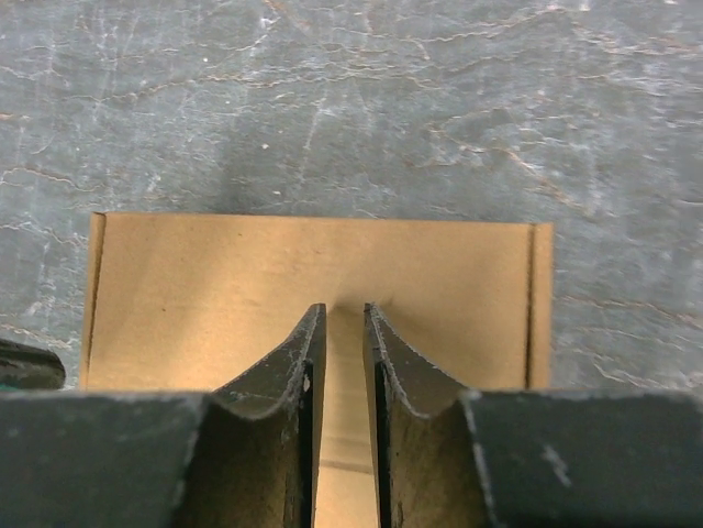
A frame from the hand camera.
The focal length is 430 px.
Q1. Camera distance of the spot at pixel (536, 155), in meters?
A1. Approx. 0.198 meters

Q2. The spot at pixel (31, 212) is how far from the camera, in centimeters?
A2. Approx. 25.1 centimeters

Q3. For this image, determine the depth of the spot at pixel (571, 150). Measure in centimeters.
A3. Approx. 19.5 centimeters

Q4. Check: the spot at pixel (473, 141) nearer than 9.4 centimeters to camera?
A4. No

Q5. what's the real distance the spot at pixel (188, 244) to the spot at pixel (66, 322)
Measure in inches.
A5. Approx. 5.0 inches

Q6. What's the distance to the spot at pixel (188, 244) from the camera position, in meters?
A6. Approx. 0.171 meters

